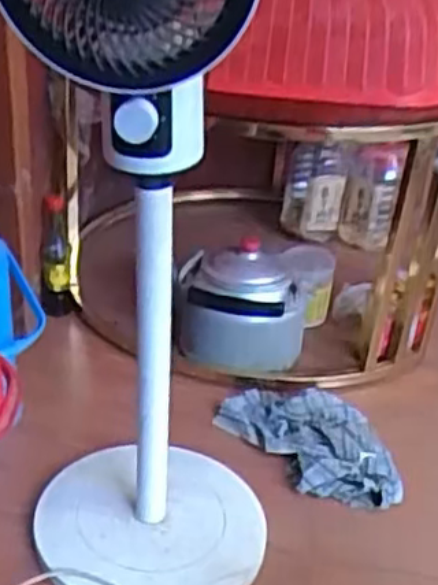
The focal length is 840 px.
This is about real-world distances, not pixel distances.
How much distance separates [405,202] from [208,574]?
69.7cm

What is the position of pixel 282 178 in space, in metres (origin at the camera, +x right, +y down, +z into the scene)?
(0.138, -0.250, 1.908)

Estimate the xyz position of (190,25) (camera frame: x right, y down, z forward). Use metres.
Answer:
(-0.023, -0.211, 0.682)

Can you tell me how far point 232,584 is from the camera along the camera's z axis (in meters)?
1.005

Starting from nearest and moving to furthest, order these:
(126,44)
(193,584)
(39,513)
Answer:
1. (126,44)
2. (193,584)
3. (39,513)

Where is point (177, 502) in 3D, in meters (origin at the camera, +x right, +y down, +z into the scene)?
(-0.055, 0.277, 1.100)

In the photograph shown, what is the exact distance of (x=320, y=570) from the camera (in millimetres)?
1075

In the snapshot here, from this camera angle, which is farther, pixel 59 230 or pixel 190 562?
pixel 59 230

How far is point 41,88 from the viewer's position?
1.288m

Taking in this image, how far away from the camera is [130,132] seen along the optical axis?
0.753 metres

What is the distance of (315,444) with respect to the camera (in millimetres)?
1241

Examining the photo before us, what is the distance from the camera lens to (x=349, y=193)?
1.754m

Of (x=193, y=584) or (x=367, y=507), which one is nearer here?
(x=193, y=584)

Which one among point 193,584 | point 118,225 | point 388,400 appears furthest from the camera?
point 118,225

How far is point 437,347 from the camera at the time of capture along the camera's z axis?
1480mm

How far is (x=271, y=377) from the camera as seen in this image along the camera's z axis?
1409mm

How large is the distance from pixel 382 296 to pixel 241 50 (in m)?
0.479

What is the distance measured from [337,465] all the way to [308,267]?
1.520 ft

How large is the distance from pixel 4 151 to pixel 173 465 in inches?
20.59

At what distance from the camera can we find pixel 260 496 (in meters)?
1.175

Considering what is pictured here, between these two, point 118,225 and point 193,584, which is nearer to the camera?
point 193,584

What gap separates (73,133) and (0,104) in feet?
0.911

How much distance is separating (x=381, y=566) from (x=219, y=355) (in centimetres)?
45.2
